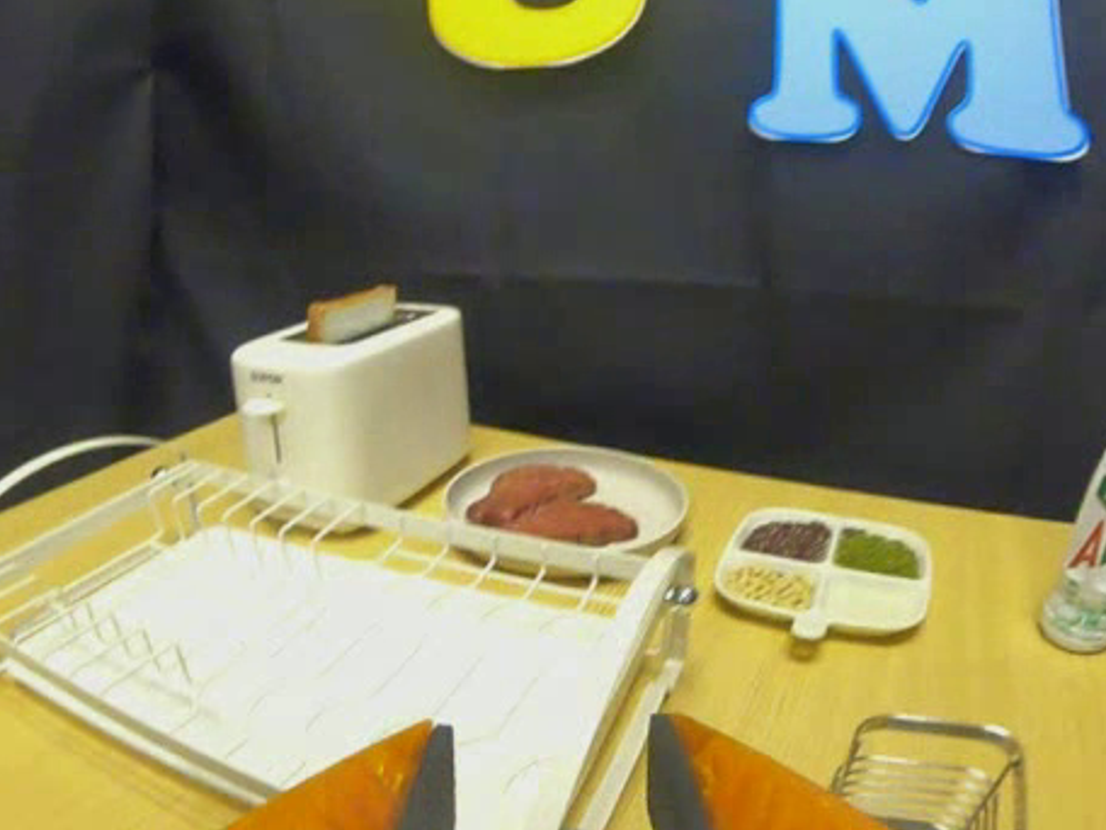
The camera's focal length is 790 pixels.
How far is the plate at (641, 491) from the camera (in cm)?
67.7
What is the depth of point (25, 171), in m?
0.808
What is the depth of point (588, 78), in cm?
78.2
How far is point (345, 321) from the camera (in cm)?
65.8
